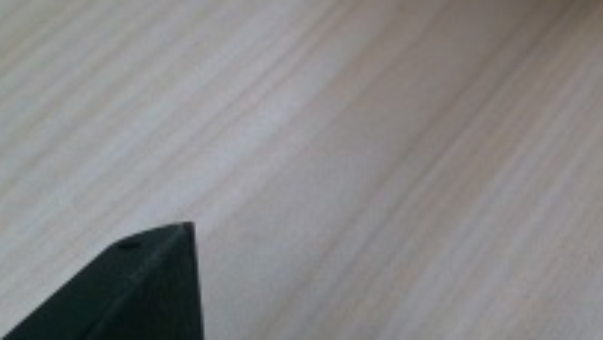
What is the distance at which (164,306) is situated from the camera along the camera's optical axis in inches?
3.43

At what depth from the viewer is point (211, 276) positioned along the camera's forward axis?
14.6 cm

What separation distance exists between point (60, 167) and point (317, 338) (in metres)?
0.07

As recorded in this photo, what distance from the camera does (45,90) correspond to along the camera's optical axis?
17.4cm

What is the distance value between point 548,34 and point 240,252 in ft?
0.34

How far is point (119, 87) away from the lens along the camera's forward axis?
0.17m

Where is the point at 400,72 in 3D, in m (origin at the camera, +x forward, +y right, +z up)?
(0.171, 0.027, 0.026)

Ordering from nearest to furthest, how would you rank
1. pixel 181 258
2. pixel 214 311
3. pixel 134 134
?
pixel 181 258
pixel 214 311
pixel 134 134

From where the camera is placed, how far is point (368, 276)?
0.471ft

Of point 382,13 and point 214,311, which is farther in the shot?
point 382,13

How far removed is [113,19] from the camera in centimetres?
18.4

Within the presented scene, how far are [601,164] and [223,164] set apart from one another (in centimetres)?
9.4

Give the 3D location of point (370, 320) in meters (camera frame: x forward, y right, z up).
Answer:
(0.138, 0.015, -0.033)

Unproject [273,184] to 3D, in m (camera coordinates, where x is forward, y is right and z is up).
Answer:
(0.157, -0.006, -0.004)

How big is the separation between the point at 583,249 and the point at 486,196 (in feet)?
0.09

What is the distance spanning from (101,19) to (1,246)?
0.07 metres

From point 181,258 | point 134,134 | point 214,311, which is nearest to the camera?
point 181,258

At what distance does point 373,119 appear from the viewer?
0.538 ft

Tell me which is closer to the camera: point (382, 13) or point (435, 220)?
point (435, 220)

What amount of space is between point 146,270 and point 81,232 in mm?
76

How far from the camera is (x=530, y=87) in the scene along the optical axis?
0.17 metres

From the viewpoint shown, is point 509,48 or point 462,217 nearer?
point 462,217

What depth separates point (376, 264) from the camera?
0.475ft
